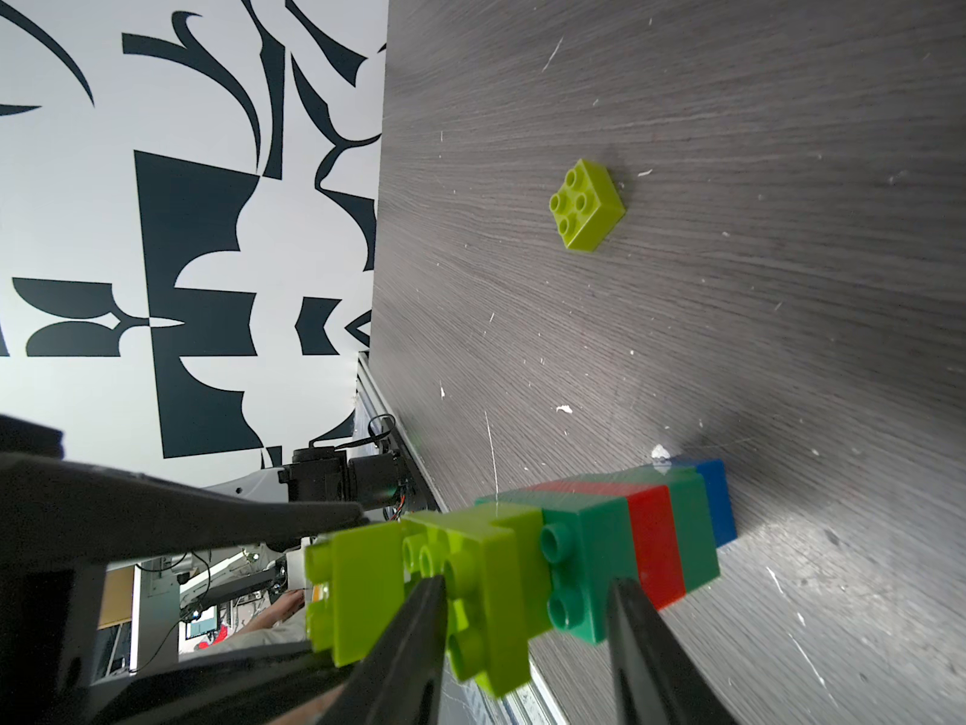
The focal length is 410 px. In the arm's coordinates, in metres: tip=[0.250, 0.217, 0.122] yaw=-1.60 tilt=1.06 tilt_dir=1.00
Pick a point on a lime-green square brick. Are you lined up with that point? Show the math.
Lime-green square brick: pixel (585, 205)
Where the gripper would land if lowered straight down: (537, 597)
Gap right in the picture ≈ -0.085 m, after correcting for the viewing angle (in raw pixels, the point is right of the landing spot)
Gap up in the picture ≈ 0.130 m
Picture right, in the arm's axes = (cos(yaw), sin(yaw)) = (cos(-1.60), sin(-1.60)) = (-0.029, -1.000)
Picture up, in the arm's axes = (-sin(yaw), cos(yaw)) = (1.000, -0.029)
Move = gap right * picture right + gap up * picture up = -0.085 * (-0.029, -1.000) + 0.130 * (1.000, -0.029) = (0.132, 0.081) m
Target = tip + move = (0.250, 0.217) + (0.132, 0.081) = (0.382, 0.298) m
Length of the move = sqrt(0.132^2 + 0.081^2) = 0.155 m
Lined up (within 0.02 m)? 0.155 >= 0.02, so no
